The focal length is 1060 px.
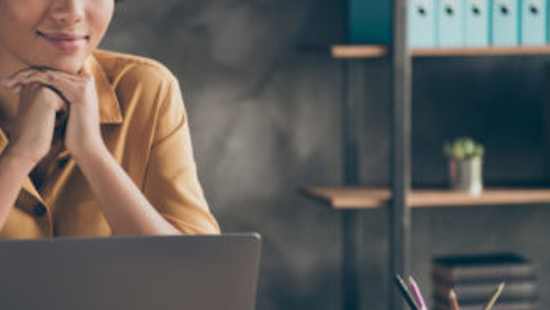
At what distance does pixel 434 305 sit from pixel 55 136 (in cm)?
170

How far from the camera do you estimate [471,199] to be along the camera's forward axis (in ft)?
9.35

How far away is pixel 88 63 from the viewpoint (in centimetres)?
189

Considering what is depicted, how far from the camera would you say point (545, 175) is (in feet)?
10.3

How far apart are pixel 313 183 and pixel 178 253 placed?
213 cm

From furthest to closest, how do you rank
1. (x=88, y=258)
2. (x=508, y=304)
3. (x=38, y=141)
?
1. (x=508, y=304)
2. (x=38, y=141)
3. (x=88, y=258)

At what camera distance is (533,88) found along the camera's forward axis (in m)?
3.27

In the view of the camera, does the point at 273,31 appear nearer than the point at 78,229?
No

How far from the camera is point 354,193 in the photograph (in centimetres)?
292

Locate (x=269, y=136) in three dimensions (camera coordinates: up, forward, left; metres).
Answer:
(0.06, 3.14, 0.02)

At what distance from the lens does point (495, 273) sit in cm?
298

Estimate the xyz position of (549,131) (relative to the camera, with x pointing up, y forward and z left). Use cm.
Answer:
(7, 314, -81)

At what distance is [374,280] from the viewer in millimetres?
3250

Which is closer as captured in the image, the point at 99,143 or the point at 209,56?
the point at 99,143

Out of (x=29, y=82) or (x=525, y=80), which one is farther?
(x=525, y=80)

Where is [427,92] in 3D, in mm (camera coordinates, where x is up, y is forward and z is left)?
(190, 3209, -460)

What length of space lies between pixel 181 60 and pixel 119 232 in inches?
56.7

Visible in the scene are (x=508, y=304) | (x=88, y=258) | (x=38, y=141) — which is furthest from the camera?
(x=508, y=304)

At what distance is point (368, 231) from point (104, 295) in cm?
222

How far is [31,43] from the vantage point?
170cm

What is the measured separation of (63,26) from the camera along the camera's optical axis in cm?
167

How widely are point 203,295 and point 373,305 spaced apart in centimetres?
222

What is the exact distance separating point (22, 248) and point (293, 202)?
2172 millimetres
